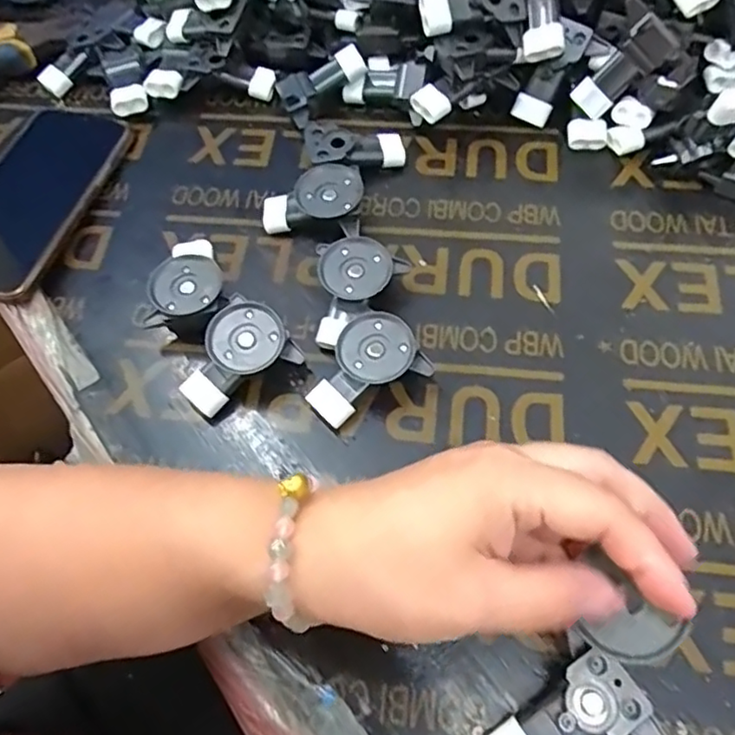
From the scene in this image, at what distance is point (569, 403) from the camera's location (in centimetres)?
35.1

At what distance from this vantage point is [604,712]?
0.26 m

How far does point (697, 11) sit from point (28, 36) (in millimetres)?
482

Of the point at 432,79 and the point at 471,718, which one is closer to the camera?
the point at 471,718

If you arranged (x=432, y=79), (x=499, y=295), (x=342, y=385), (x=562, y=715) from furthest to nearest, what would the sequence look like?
(x=432, y=79), (x=499, y=295), (x=342, y=385), (x=562, y=715)

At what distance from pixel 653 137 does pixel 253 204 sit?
10.87 inches

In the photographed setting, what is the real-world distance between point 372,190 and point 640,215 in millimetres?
179

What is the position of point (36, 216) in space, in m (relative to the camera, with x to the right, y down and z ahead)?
(-0.256, -0.117, 0.478)

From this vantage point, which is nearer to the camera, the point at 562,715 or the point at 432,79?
the point at 562,715

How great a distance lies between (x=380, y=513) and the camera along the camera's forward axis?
0.723ft

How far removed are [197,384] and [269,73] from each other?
0.26m

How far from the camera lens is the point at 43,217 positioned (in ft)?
1.59

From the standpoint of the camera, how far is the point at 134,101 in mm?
452

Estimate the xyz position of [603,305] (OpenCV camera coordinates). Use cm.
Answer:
(14.4, -3.8, 37.6)

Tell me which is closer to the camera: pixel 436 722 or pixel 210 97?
pixel 436 722

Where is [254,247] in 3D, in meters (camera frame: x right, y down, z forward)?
(-0.075, -0.080, 0.410)

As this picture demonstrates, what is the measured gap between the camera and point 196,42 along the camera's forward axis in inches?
18.13

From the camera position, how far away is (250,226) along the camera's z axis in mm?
416

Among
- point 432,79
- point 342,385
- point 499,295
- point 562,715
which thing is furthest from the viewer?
point 432,79

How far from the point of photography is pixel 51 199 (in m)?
0.47

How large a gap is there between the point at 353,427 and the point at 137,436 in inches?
4.83

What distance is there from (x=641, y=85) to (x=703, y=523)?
0.924 ft

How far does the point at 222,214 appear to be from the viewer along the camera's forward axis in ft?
1.39
